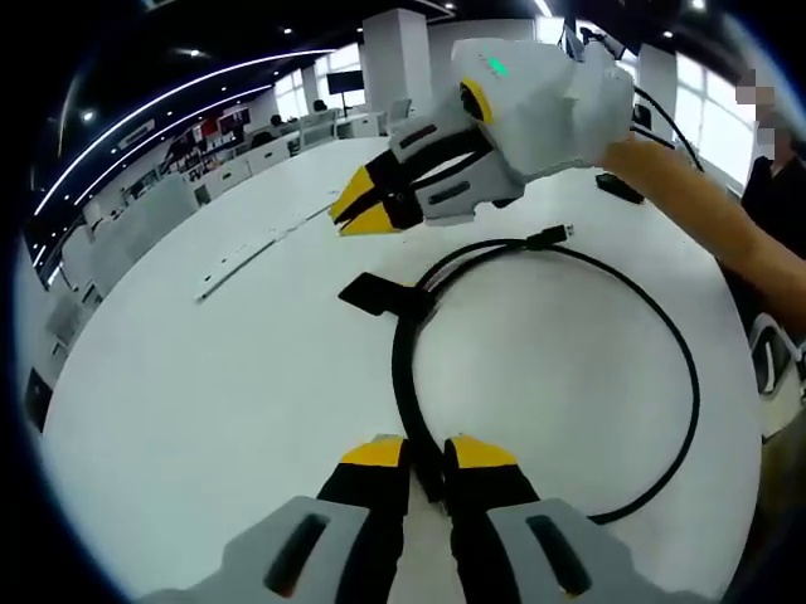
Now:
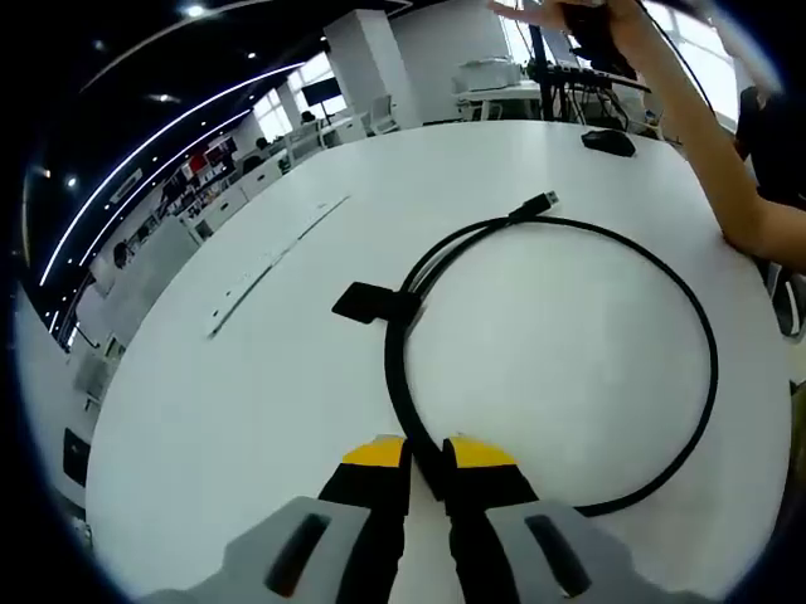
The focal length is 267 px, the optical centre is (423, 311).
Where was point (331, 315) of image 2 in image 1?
[337, 301]
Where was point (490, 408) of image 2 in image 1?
[496, 416]
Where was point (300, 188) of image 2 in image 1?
[310, 171]
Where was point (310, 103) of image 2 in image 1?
[331, 91]
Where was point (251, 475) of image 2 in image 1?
[228, 456]
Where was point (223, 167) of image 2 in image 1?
[232, 137]
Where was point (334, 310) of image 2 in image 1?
[341, 296]
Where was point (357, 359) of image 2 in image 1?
[361, 350]
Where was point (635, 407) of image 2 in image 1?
[626, 429]
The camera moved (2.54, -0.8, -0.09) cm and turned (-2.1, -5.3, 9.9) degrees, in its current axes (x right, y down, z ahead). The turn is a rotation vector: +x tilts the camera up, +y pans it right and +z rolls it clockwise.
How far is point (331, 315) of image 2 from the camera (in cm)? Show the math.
In image 1: (337, 301)
Lens distortion: small
Without the rotation = (337, 301) rotated by (2.1, 5.3, -9.9) degrees = (362, 304)
Disparity in x = 362 − 331 = 31 px
Pixels from centre = 362 − 423 = -61 px
Depth = (focal length × move right − pixels from centre × move ahead) / disparity = (267 × 2.54 − (-61) × (-0.09)) / 31 = (678.18 − 5.49) / 31 = 672.69 / 31 = 21.7 cm
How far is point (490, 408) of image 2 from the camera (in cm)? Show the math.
In image 1: (496, 416)
Lens distortion: too large to triangulate
Depth by eye ≈ 13.3 cm
